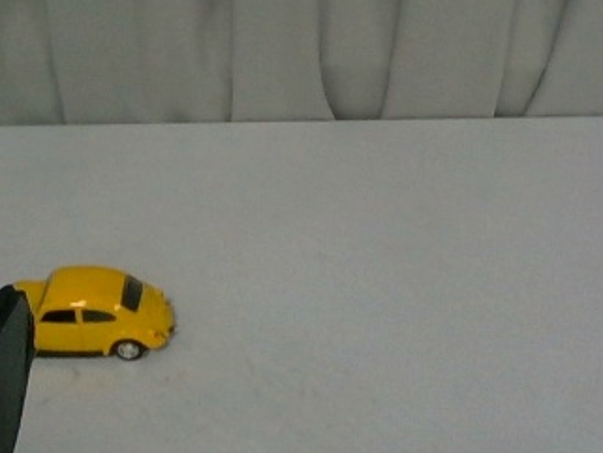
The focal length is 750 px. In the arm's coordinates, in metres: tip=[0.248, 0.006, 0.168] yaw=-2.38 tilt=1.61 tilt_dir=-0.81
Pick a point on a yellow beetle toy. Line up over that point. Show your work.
Yellow beetle toy: at (94, 312)
Where the gripper would land: below the image
Gap right in the image ~ -0.085 m
Gap up in the image ~ 0.215 m
Image right, in the arm's axes = (cos(yaw), sin(yaw)) = (cos(-2.38), sin(-2.38)) = (-0.724, -0.690)
Image up, in the arm's axes = (-sin(yaw), cos(yaw)) = (0.690, -0.724)
Move = gap right * image right + gap up * image up = -0.085 * (-0.724, -0.690) + 0.215 * (0.690, -0.724) = (0.210, -0.097) m
New position = tip + move = (0.248, 0.006) + (0.210, -0.097) = (0.458, -0.091) m
Distance to move = sqrt(0.210**2 + (-0.097)**2) = 0.231 m
Lined up before the move (within 0.02 m)? 0.231 >= 0.02, so no
